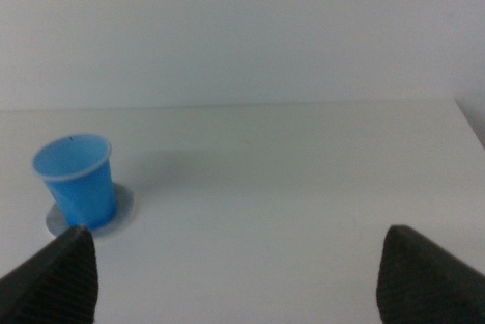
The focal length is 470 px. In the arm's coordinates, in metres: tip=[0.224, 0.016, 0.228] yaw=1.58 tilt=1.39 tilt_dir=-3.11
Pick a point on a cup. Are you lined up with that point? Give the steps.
Cup: at (79, 179)
Where the gripper would land if it went straight down: below the image
Gap right in the image ~ -0.134 m
Gap up in the image ~ 0.238 m
Image right, in the arm's axes = (cos(yaw), sin(yaw)) = (cos(1.58), sin(1.58)) = (-0.009, 1.000)
Image up, in the arm's axes = (-sin(yaw), cos(yaw)) = (-1.000, -0.009)
Move = gap right * image right + gap up * image up = -0.134 * (-0.009, 1.000) + 0.238 * (-1.000, -0.009) = (-0.237, -0.136) m
New position = tip + move = (0.224, 0.016) + (-0.237, -0.136) = (-0.013, -0.120) m
Distance to move = sqrt((-0.237)**2 + (-0.136)**2) = 0.273 m
Lined up (within 0.02 m)? 0.273 >= 0.02, so no
